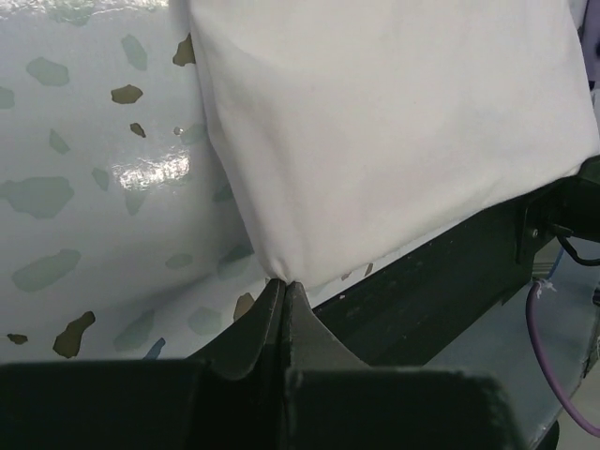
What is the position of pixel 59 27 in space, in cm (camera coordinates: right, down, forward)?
(-7.7, -6.2, 11.2)

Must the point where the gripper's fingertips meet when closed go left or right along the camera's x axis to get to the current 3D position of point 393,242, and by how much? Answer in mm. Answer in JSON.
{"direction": "right", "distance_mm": 52}

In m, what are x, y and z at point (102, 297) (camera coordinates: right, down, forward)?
(-0.079, 0.027, 0.142)

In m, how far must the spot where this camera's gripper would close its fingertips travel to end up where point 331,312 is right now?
0.085

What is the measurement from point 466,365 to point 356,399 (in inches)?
15.67

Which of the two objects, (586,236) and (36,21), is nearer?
(36,21)

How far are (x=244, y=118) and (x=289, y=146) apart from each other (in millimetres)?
21

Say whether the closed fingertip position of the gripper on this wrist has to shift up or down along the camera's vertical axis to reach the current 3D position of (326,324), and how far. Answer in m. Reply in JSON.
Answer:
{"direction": "down", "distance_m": 0.035}

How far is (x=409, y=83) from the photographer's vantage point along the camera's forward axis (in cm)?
19.2

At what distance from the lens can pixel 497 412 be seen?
0.101ft

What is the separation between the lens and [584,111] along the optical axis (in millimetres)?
246

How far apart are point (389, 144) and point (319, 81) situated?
0.049m

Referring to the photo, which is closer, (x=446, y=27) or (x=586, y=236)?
(x=446, y=27)

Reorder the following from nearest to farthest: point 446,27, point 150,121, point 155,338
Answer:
point 150,121 → point 155,338 → point 446,27

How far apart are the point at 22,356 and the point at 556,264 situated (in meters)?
0.550

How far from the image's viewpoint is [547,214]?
38.9 cm

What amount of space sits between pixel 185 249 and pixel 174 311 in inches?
1.13

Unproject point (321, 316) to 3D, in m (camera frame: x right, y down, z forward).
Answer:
(0.009, 0.053, 0.220)

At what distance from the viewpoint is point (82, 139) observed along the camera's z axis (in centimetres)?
12.4

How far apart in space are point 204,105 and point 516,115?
19.3 cm

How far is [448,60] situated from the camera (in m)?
0.207

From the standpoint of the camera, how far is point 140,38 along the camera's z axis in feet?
0.415

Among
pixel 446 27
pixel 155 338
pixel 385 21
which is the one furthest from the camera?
pixel 446 27

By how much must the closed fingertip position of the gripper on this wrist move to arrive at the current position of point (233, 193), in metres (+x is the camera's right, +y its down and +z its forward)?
(-0.022, -0.039, 0.004)

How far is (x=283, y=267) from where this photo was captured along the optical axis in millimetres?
147

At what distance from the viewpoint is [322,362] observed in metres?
0.073
